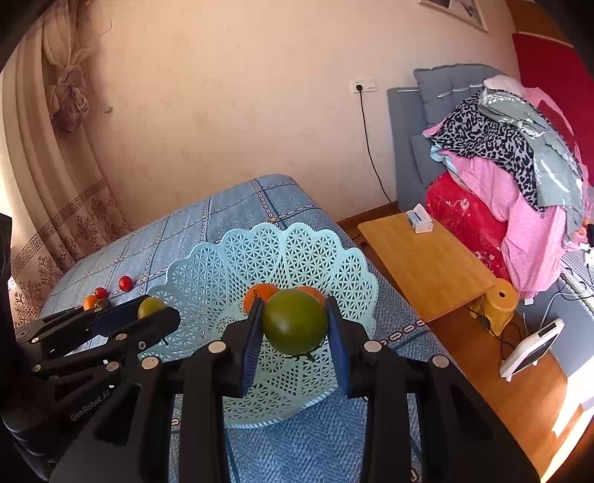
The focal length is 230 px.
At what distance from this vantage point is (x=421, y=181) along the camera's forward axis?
119.9cm

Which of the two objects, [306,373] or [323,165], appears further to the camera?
[323,165]

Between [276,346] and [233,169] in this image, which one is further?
[233,169]

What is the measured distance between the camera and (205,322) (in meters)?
0.222

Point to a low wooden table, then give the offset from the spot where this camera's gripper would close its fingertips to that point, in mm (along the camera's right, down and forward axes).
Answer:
(423, 260), offset (506, 22, 673)

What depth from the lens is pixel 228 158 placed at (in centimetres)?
110.7

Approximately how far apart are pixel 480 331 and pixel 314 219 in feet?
3.173

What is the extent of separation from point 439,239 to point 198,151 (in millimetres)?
1232

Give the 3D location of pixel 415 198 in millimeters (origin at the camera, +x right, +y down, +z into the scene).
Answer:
(781, -302, 1309)

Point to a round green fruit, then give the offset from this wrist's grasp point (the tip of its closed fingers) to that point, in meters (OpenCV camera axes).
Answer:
[295, 321], offset (-0.001, -0.002, -0.030)

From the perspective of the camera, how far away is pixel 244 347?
0.079 meters

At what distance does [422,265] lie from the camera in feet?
2.573

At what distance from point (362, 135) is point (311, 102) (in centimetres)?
37.5

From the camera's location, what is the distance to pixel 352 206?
1472mm

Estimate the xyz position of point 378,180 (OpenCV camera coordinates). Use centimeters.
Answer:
(56.1, -43.3, 141.9)

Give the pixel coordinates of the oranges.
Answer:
(260, 293)

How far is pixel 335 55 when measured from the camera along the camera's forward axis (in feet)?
3.015

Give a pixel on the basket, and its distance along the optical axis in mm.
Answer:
[230,267], 261 mm

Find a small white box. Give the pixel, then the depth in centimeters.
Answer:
(419, 222), 90.9 centimeters

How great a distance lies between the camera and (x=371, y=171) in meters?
1.367

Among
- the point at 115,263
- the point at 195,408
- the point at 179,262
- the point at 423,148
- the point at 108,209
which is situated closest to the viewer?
the point at 195,408

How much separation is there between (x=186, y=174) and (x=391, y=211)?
1.374m
